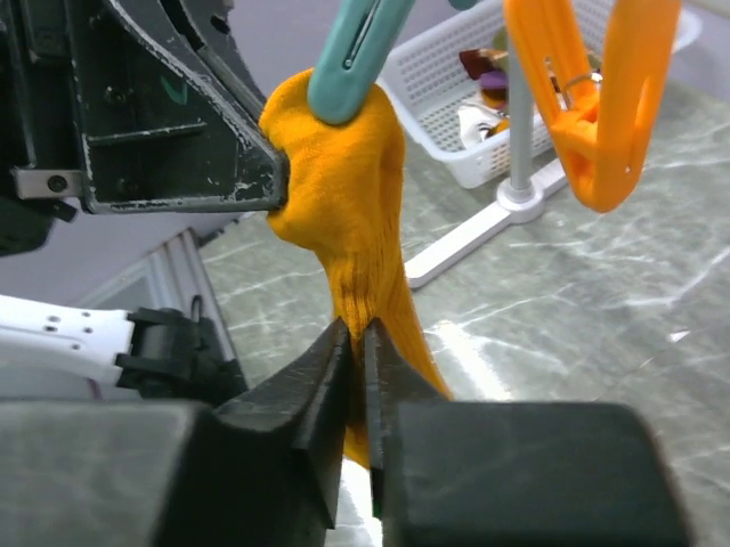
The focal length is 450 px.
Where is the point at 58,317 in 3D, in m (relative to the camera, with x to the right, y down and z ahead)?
(-0.294, 0.043, 0.415)

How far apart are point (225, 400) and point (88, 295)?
364 millimetres

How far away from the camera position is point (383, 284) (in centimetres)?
13.1

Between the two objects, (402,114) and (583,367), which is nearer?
(583,367)

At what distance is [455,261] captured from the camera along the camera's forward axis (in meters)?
0.555

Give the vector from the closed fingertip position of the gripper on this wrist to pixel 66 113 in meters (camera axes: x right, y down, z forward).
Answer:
(-0.103, -0.074, 0.008)

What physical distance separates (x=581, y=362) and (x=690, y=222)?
0.691ft

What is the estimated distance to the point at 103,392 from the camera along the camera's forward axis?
0.612 metres

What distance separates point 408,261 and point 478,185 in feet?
0.496

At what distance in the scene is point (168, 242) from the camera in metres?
0.743

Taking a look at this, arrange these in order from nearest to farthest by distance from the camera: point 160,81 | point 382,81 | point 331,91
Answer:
point 331,91
point 160,81
point 382,81

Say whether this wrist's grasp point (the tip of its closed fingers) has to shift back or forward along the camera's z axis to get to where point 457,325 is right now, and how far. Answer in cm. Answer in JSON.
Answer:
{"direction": "forward", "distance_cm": 36.6}

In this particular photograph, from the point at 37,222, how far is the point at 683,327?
538mm

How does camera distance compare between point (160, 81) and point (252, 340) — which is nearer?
point (160, 81)

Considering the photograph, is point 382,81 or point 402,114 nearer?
point 402,114

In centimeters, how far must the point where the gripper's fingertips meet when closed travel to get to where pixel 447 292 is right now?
40.5

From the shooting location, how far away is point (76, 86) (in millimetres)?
144

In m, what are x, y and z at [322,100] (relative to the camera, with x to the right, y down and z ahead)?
(-0.013, -0.043, 0.114)

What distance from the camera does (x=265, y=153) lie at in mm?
118

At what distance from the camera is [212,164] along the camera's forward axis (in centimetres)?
13.2

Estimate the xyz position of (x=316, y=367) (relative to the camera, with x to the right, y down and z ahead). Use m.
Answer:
(-0.012, 0.021, 0.097)

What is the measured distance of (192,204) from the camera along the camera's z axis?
140mm

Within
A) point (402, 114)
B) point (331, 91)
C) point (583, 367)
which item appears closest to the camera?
point (331, 91)

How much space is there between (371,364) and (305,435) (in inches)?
1.47

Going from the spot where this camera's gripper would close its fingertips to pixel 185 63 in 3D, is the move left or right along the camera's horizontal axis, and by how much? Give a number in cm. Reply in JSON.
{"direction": "left", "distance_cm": 5.0}

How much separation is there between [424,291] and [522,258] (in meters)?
0.124

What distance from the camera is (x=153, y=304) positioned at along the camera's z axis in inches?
26.72
